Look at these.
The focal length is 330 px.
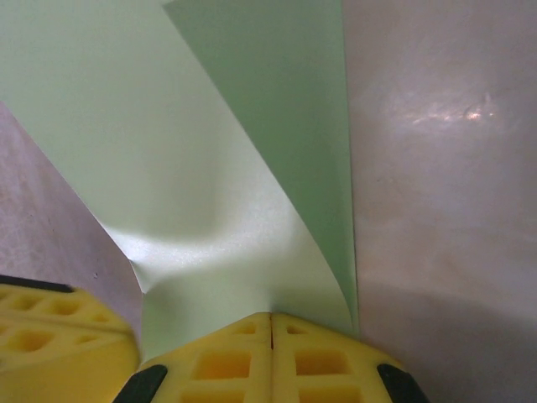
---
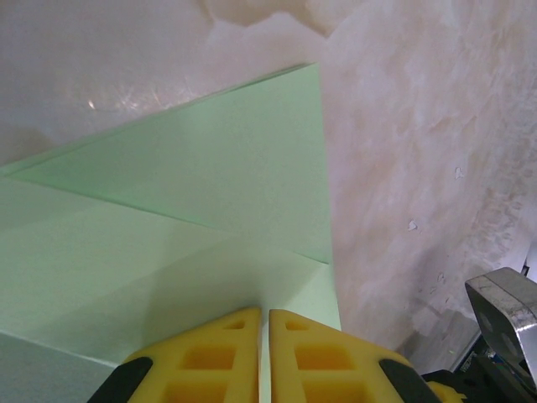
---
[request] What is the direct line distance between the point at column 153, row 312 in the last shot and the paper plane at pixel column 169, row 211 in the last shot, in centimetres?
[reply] 2.2
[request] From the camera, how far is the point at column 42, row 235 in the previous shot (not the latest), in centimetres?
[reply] 22.2
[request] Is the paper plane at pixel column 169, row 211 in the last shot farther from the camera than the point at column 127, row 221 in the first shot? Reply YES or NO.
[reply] NO
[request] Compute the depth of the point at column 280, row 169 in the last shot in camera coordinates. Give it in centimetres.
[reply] 8.4
